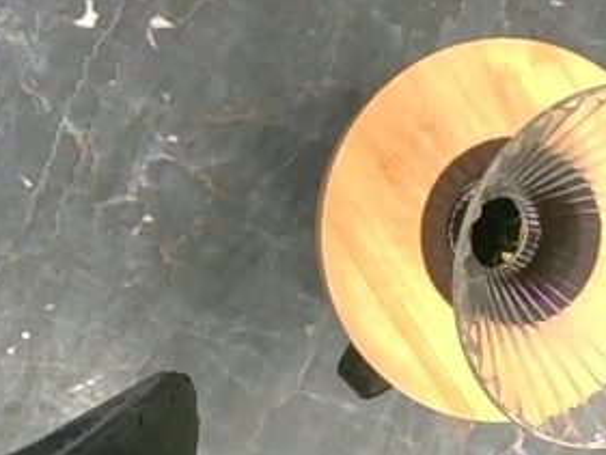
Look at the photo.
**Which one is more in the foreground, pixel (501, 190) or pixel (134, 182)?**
pixel (501, 190)

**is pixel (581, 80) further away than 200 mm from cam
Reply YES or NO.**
YES.

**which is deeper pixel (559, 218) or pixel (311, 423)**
pixel (311, 423)

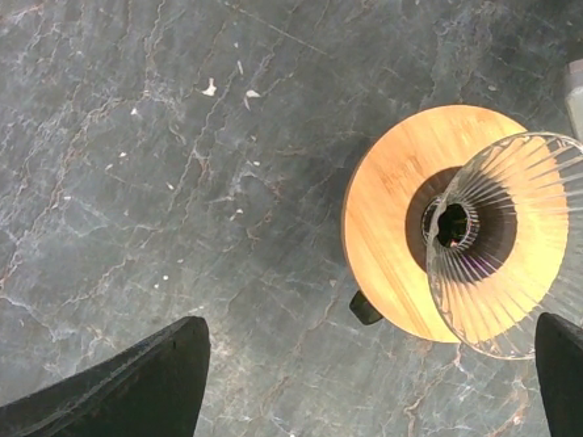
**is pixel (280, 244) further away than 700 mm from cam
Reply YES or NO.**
NO.

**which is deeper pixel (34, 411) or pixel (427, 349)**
pixel (427, 349)

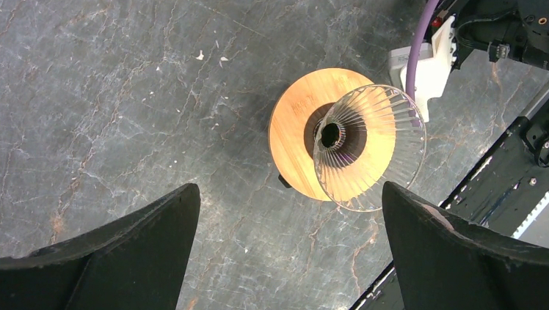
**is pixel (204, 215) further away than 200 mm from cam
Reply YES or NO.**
YES.

